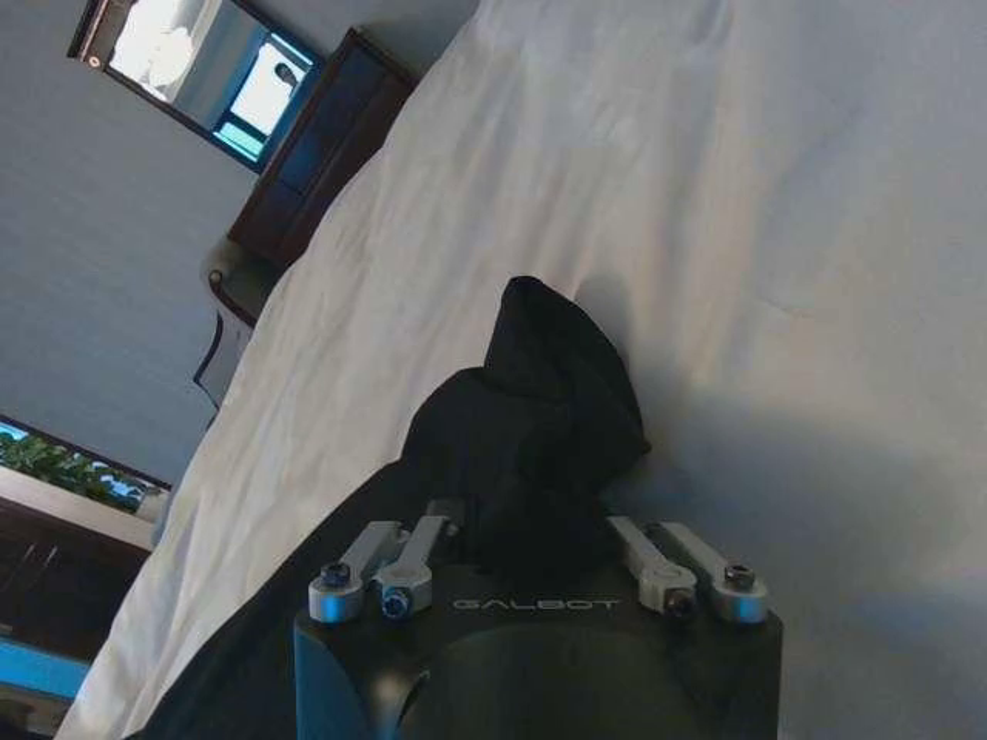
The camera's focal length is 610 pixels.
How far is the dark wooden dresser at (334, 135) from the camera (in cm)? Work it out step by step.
Physical size ≈ 114.1 cm
Edge pixels: (262, 258), (384, 53)
Size in pixels = sqrt((384 - 262)^2 + (258 - 53)^2) = 239 px
Distance = focal length * physical size / size in pixels = 610 * 114.1 / 239 = 291.2 cm
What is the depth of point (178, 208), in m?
3.343
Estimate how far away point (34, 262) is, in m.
3.398
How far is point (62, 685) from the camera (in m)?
3.819
